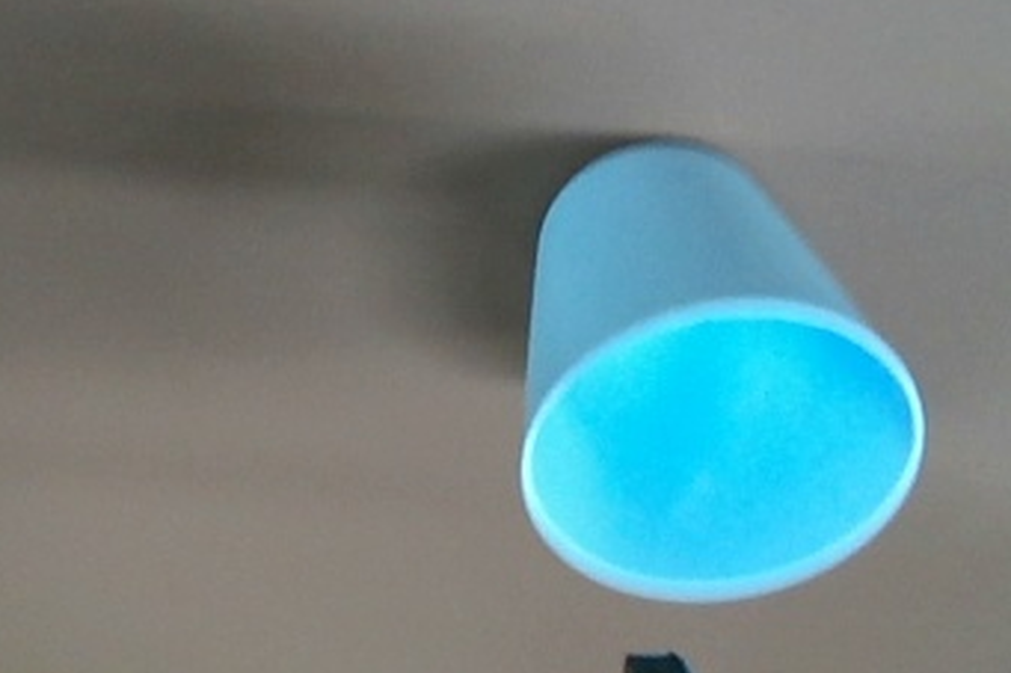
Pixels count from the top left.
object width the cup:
73mm.
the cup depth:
267mm.
